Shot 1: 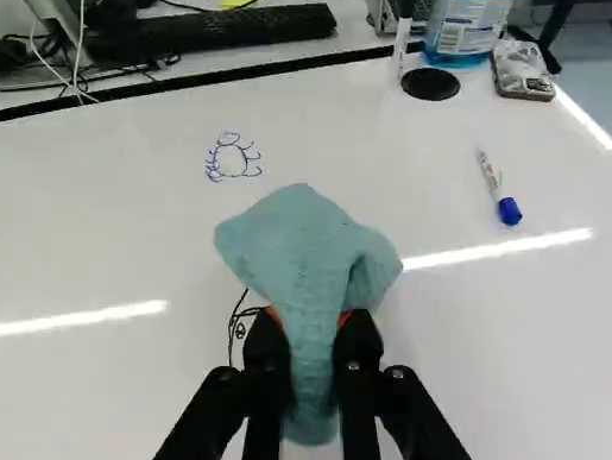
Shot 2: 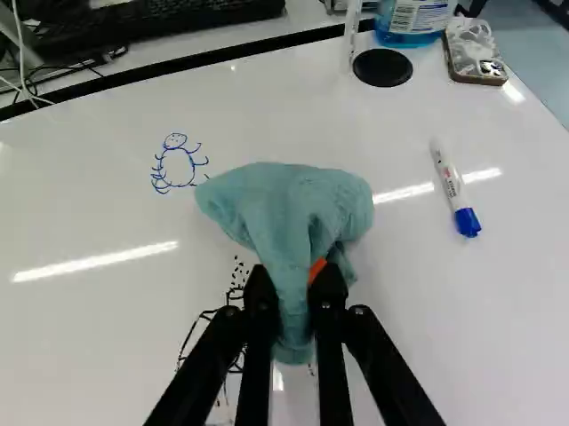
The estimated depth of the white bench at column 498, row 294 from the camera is 7.8 in.
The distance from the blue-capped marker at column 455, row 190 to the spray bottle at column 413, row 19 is 10.4 in.
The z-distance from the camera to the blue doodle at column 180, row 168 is 10.7 in.
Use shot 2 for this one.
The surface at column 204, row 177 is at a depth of 10.5 in.
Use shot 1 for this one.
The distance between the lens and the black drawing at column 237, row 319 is 10.5 in.
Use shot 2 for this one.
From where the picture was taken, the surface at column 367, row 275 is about 8.4 in away.
